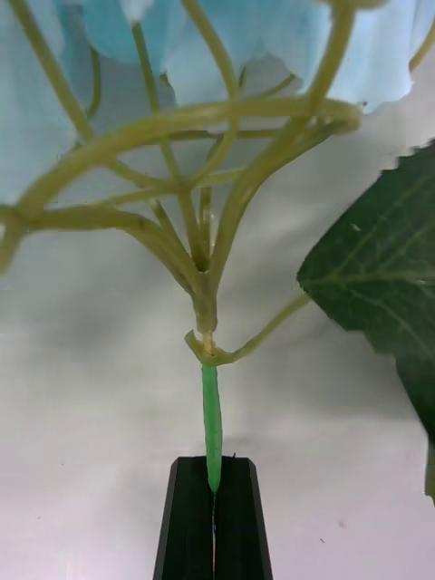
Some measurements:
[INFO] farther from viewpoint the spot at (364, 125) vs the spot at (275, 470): the spot at (275, 470)
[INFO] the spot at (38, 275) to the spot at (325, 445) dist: 0.108 meters
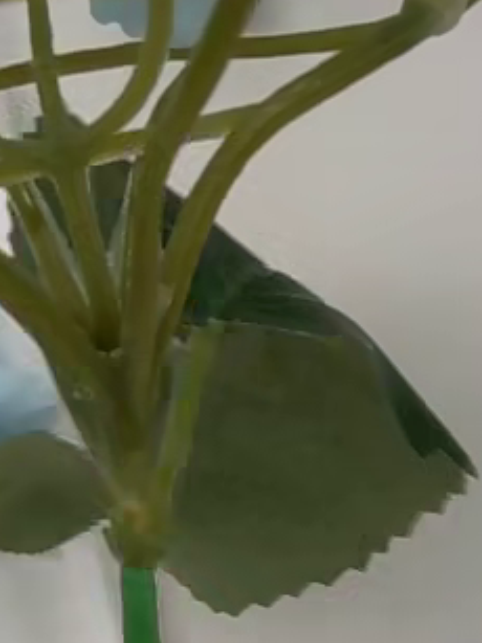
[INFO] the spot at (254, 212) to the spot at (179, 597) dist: 0.159 meters
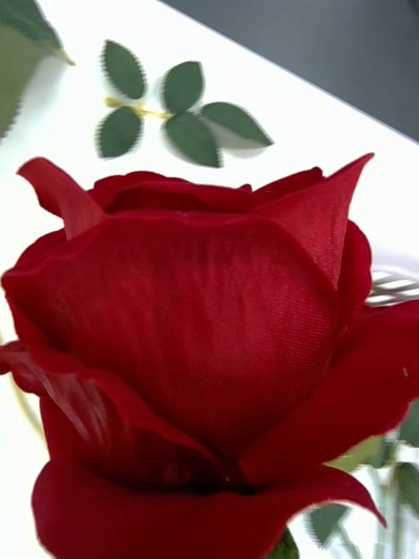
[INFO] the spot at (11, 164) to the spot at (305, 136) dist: 0.262 meters
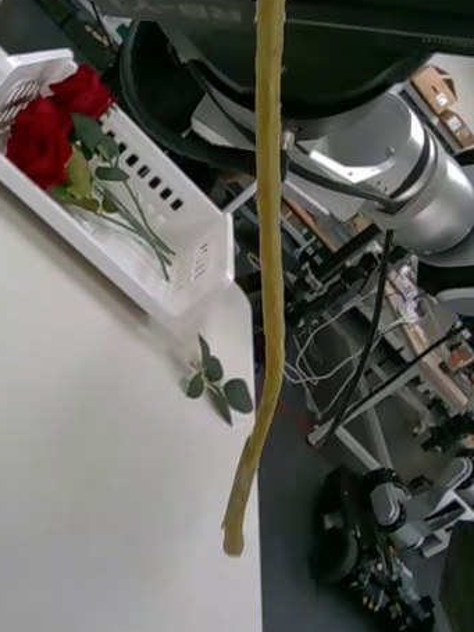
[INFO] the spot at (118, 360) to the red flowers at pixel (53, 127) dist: 0.294 meters
